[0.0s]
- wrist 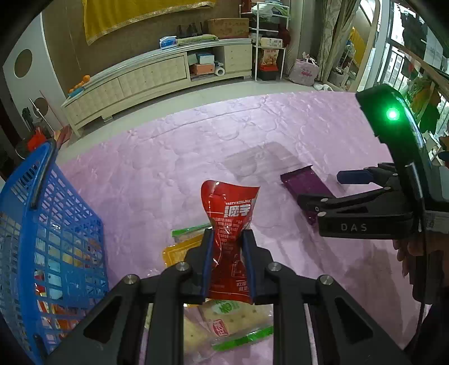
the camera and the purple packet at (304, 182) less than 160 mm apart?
no
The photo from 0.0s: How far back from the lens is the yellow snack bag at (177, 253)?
Estimated at 149 mm.
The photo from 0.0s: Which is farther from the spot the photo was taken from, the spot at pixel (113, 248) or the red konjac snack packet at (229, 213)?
Looks like the spot at pixel (113, 248).
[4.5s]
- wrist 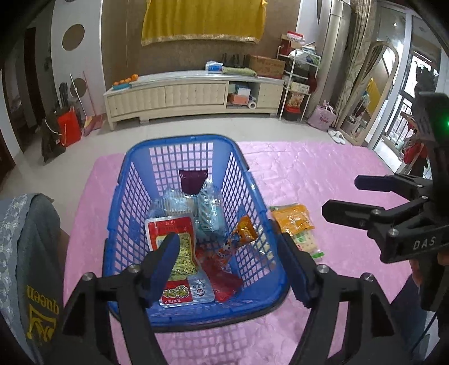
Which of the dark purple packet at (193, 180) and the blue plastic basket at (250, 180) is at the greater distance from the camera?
The dark purple packet, I'd say.
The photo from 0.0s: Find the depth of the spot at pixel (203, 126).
I'd estimate 285 mm.
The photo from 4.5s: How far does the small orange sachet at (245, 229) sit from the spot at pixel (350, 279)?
The distance is about 147 mm.
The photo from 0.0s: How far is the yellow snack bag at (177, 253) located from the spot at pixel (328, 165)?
That's roughly 238 mm.
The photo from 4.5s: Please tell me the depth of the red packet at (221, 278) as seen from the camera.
I'd estimate 236 mm.
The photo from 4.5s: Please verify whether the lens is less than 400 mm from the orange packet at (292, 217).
yes
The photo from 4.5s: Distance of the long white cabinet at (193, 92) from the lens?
Approximately 1313 mm.
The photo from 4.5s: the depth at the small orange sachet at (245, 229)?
It's about 202 mm away.
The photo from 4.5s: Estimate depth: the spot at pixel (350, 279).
I'd say 61 mm.
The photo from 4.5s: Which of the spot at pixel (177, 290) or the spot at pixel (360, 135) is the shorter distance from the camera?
The spot at pixel (177, 290) is closer.
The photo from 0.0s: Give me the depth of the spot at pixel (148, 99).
Looks like 1235 mm.
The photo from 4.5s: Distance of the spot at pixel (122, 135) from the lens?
Looks like 1250 mm.
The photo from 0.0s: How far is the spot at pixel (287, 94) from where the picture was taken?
Somewhere near 356 mm.
